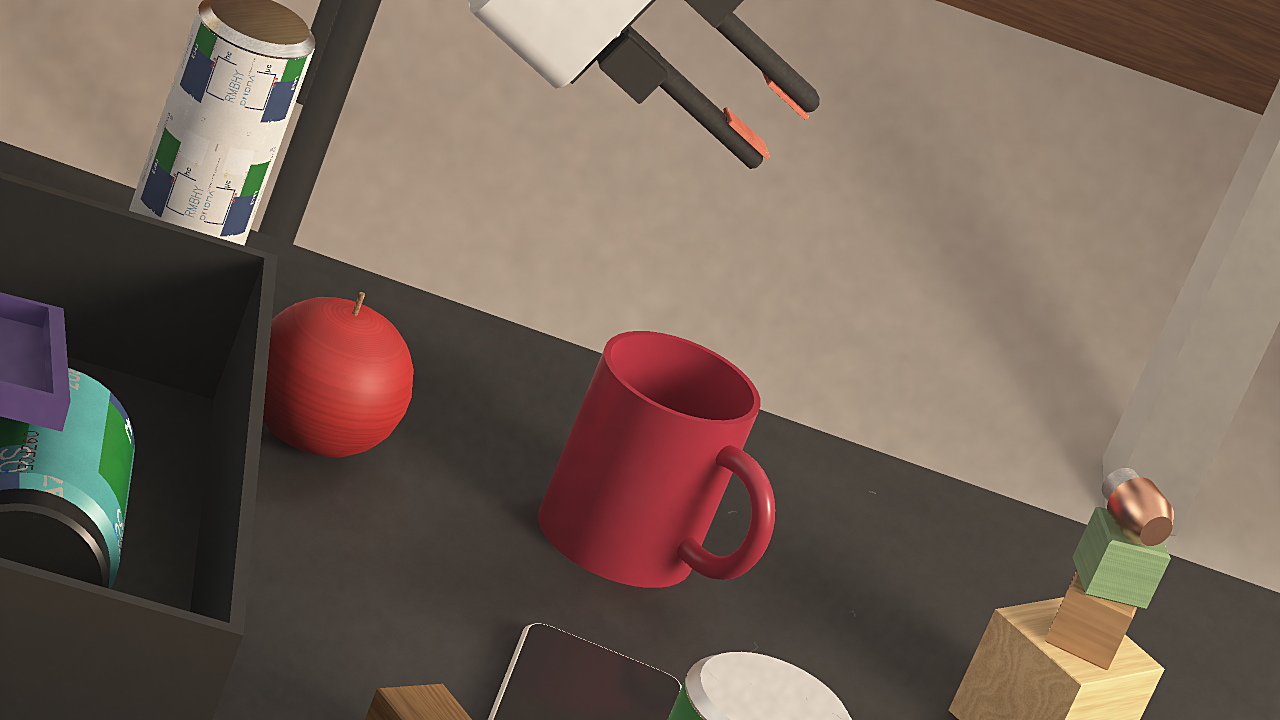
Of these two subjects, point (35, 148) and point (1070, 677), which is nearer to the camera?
point (1070, 677)

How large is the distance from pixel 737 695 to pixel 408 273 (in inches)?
76.70

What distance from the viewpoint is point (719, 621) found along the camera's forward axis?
1.933 metres

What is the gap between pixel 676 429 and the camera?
1896 mm

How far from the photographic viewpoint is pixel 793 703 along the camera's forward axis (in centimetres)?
164.9

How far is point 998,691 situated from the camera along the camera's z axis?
1.914 m

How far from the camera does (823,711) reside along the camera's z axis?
165.2 cm

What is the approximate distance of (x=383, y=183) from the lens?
3.688 m

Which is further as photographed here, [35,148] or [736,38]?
[35,148]

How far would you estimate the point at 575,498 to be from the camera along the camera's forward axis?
192.7 cm

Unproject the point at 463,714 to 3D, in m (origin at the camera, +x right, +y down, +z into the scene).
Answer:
(-0.068, 0.136, 1.740)

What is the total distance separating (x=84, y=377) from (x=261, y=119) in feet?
0.741

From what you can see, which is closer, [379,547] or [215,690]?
[215,690]

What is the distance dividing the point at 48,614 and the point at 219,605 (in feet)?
0.262

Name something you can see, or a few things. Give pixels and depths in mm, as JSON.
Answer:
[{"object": "can", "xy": [225, 117], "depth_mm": 1958}, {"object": "plug", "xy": [1138, 507], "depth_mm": 1866}]

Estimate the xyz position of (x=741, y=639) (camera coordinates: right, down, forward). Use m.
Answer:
(0.043, 0.119, 1.927)

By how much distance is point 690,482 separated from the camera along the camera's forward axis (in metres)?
1.912

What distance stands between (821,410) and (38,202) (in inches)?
69.74
